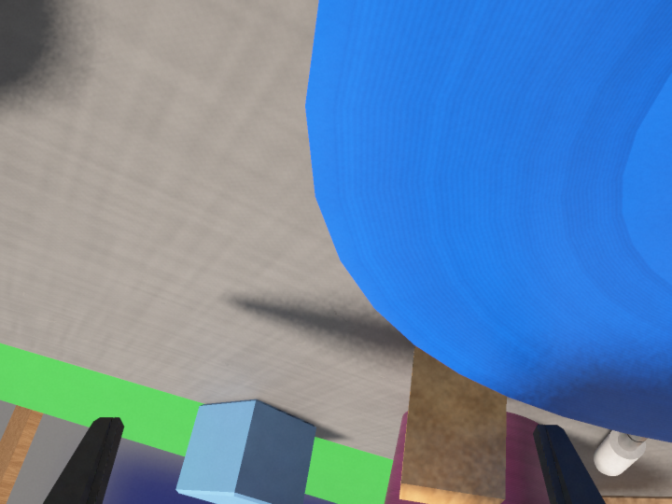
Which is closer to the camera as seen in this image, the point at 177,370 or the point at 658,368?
the point at 658,368

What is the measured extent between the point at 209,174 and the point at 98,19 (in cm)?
3.5

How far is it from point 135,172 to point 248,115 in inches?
1.27

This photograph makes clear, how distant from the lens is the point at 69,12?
0.083 metres

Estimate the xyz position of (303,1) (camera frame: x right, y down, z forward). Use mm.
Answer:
(-4, -32, 75)

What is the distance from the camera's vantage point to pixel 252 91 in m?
0.090

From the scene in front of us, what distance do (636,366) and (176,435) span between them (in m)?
0.285

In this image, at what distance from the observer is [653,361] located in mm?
125

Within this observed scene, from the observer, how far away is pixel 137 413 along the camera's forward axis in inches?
12.35

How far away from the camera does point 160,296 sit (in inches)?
6.51

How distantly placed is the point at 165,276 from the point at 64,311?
0.057m

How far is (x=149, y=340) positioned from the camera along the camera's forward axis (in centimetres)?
20.0

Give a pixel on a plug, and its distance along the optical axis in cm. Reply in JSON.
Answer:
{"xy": [618, 453], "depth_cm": 19.2}

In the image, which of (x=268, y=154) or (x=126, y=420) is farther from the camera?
(x=126, y=420)

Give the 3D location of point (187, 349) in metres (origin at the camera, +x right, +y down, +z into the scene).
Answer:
(-0.051, 0.034, 0.202)

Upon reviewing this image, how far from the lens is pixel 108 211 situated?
0.129 meters

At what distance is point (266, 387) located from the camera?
22.6 cm

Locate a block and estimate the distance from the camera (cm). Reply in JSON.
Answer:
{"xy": [453, 438], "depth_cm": 14.7}
